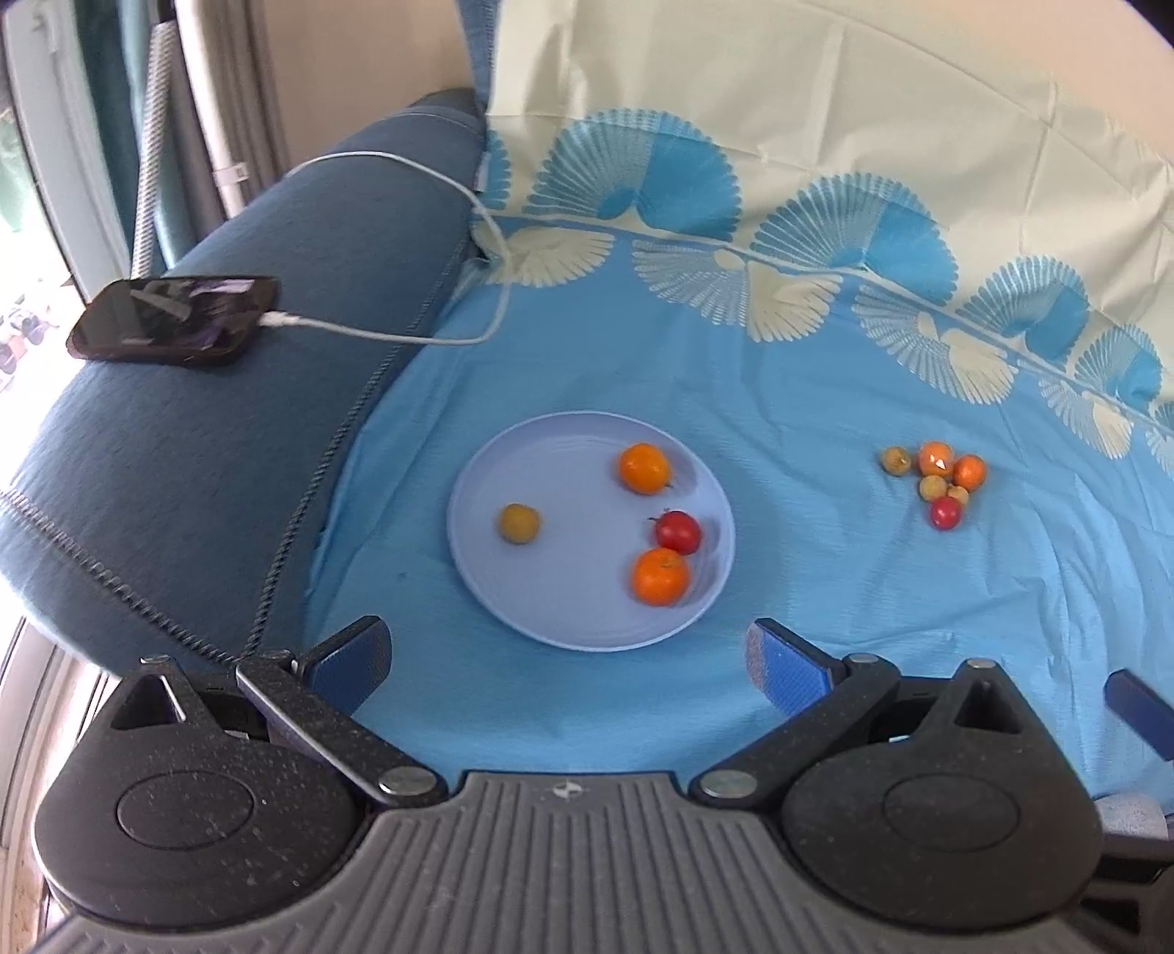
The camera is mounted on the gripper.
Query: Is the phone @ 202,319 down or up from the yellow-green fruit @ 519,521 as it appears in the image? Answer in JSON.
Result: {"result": "up"}
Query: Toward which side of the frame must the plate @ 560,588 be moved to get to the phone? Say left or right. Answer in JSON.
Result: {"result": "left"}
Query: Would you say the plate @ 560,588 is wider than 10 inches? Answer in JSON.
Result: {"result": false}
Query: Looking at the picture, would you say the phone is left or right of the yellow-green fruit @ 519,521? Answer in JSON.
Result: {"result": "left"}
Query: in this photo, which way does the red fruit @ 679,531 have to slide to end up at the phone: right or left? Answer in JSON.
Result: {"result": "left"}
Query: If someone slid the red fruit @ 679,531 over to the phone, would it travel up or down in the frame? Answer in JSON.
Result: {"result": "up"}
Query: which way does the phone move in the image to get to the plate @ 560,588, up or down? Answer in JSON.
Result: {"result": "down"}
